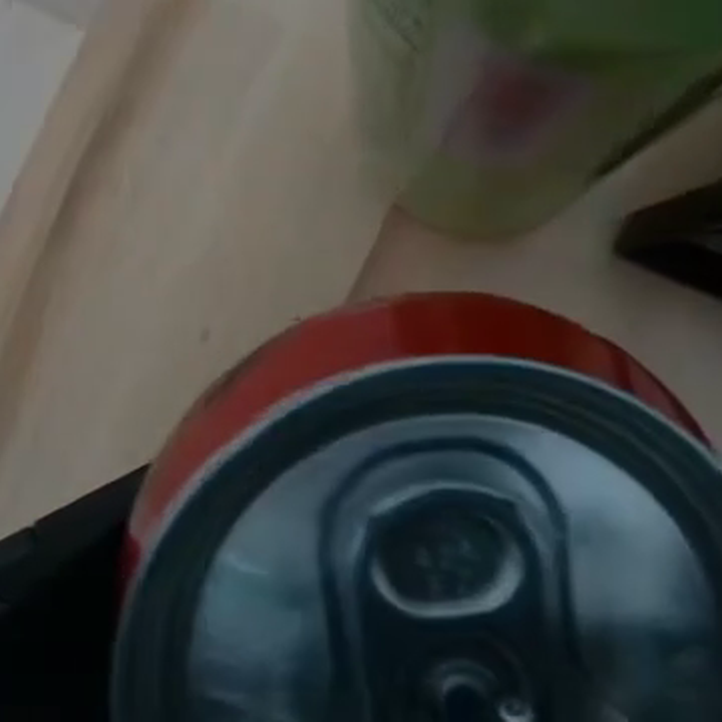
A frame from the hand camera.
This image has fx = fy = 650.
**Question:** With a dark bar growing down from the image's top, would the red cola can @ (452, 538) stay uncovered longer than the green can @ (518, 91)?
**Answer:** Yes

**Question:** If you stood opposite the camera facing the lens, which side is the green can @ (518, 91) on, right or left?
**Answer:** Left

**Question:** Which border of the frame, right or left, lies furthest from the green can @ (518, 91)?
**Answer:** Left

